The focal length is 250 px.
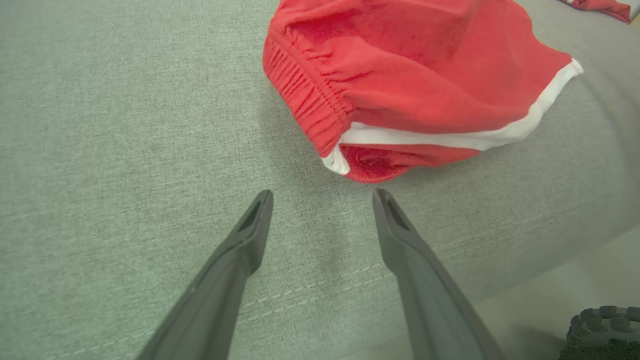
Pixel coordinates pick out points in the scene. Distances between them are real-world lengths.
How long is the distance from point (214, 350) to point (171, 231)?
0.09 metres

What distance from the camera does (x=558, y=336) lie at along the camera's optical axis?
1.382 feet

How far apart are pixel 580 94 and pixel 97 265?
39.8cm

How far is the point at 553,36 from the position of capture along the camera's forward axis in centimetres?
29.4

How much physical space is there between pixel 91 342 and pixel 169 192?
0.08m

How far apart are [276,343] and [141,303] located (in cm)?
6.8

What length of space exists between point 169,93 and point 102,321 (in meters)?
0.13

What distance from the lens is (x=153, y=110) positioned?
6.07 inches

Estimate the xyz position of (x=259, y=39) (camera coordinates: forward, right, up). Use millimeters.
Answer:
(198, -48, 110)

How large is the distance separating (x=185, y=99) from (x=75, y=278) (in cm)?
11.4

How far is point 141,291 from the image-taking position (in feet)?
0.38

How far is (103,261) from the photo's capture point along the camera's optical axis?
0.12 metres

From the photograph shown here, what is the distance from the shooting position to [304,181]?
14.9 cm

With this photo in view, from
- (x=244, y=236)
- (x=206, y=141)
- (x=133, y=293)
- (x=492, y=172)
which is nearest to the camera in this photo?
(x=244, y=236)

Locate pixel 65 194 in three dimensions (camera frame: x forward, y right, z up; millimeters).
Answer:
(124, -132, -7)

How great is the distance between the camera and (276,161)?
0.15m

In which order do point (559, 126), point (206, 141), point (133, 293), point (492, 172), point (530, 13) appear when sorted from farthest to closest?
1. point (530, 13)
2. point (559, 126)
3. point (492, 172)
4. point (206, 141)
5. point (133, 293)

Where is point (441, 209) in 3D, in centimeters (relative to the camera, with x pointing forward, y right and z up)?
(16.4, 8.0, -1.9)

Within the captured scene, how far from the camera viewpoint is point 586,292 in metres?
0.47

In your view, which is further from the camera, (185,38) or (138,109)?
(185,38)

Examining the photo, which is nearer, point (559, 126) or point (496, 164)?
point (496, 164)

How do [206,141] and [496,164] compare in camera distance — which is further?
[496,164]

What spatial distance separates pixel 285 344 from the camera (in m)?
0.12
